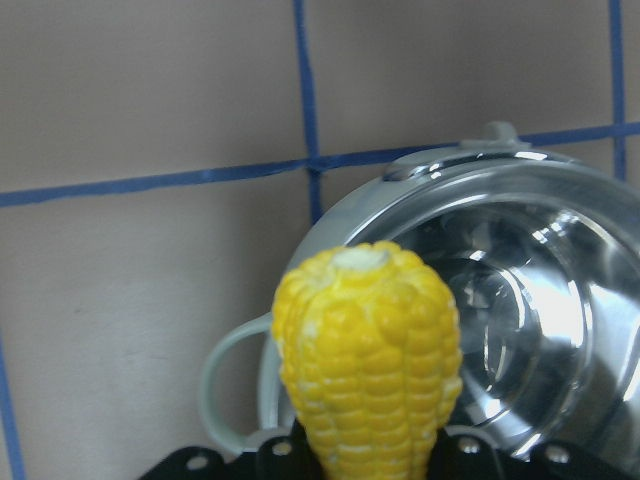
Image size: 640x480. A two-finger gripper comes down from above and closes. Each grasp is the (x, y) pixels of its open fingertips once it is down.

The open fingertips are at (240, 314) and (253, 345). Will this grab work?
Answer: Yes

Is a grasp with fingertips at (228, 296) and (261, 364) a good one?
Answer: Yes

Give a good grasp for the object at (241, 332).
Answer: [[231, 312], [255, 347]]

